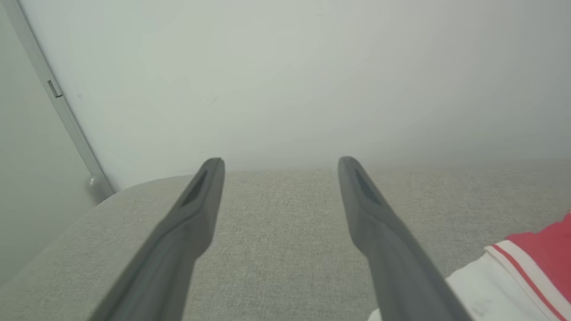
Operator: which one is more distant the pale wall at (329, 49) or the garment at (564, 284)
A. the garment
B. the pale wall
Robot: B.
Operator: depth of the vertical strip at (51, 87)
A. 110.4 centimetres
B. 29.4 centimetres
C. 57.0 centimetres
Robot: C.
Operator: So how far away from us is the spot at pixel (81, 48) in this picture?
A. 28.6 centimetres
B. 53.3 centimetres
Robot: B.
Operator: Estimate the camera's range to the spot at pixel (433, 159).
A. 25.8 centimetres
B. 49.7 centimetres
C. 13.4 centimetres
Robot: B.
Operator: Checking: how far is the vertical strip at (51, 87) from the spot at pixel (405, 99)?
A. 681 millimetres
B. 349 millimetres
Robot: A.
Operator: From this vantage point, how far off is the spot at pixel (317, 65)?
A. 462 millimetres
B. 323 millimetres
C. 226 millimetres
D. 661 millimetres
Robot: A.
